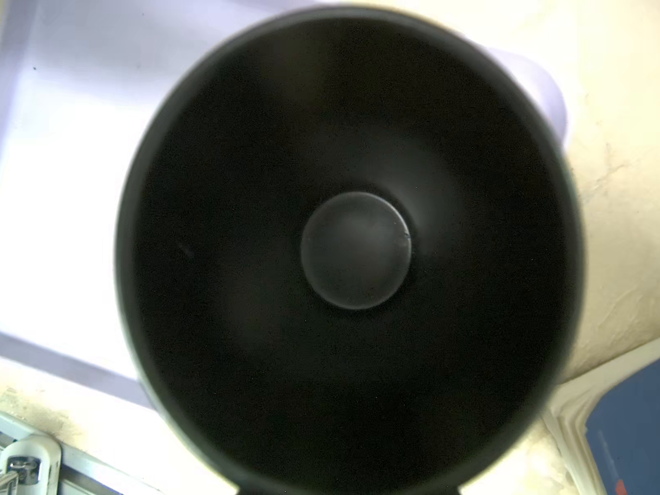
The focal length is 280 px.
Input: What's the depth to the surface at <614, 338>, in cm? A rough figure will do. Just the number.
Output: 14
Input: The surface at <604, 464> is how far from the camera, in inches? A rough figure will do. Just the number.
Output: 5
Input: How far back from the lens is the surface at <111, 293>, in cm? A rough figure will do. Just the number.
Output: 17
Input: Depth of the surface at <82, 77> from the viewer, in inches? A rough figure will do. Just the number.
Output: 7
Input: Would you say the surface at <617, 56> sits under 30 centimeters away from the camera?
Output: Yes
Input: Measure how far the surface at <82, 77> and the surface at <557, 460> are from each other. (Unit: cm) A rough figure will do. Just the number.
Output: 33
